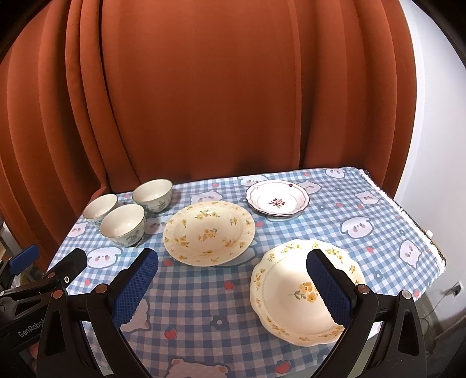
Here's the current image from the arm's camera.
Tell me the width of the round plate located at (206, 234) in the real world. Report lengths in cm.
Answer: 20.1 cm
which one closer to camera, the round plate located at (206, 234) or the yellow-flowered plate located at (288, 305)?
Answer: the yellow-flowered plate
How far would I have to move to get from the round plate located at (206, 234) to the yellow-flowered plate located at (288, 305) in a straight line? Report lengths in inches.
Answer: 9.5 in
